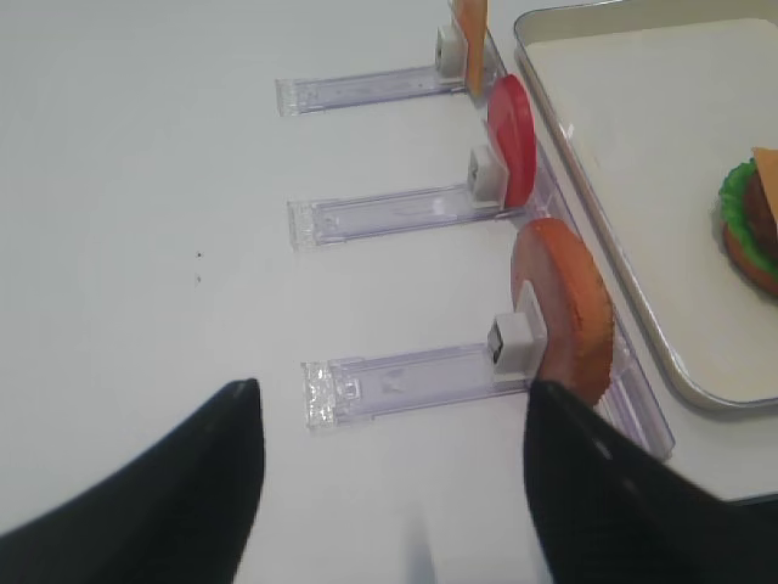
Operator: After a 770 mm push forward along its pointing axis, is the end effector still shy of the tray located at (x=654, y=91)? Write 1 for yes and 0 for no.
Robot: 0
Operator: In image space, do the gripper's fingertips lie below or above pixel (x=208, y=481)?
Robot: The gripper's fingertips appear above pixel (x=208, y=481) in the 2D image.
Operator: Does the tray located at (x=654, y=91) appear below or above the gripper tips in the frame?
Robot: In the frame, the tray located at (x=654, y=91) is above the gripper tips.
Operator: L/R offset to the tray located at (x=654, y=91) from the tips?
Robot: 21.3 cm right, more or less.
